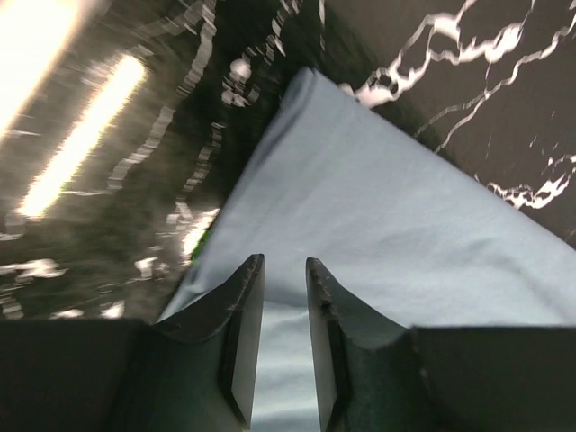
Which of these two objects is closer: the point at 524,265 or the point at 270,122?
the point at 270,122

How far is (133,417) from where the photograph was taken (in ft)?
0.12

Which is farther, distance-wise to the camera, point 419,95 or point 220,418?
point 419,95

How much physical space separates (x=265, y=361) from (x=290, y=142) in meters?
0.13

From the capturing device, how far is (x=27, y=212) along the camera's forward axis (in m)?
0.15

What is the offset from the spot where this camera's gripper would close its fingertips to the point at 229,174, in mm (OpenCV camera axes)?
(-27, -41, 17)

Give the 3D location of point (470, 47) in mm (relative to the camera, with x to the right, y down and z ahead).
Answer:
(88, -84, 169)

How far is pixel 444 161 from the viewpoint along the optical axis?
18.6 centimetres

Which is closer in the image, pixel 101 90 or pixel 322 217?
pixel 101 90

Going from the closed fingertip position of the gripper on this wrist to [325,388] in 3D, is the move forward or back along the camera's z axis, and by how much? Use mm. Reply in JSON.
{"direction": "back", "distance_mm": 72}

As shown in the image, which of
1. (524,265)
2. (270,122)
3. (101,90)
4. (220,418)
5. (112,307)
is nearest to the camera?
(220,418)

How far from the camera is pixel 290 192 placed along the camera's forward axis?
6.63 inches

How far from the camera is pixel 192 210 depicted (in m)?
0.17

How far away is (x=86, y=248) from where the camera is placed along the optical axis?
0.542 feet

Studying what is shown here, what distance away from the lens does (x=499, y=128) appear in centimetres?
19.3

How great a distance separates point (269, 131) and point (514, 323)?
231mm

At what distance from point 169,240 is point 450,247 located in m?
0.16

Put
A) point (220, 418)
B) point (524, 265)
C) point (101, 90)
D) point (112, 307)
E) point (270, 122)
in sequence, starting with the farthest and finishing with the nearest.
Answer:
point (524, 265) → point (112, 307) → point (270, 122) → point (101, 90) → point (220, 418)

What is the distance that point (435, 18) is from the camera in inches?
6.26

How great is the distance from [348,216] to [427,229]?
5.1cm

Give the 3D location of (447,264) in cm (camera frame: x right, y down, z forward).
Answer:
(9.7, 2.8, 21.4)

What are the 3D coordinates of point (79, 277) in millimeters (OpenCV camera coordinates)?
(-103, 29, 171)

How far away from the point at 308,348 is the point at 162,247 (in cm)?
10.8

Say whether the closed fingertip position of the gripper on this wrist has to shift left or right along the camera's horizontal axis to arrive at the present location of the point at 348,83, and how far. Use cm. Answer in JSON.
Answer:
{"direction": "right", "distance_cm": 2.9}

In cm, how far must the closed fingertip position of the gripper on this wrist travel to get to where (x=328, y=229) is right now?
4.2

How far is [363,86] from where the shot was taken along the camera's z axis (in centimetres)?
16.4

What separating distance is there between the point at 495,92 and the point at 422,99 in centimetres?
4.3
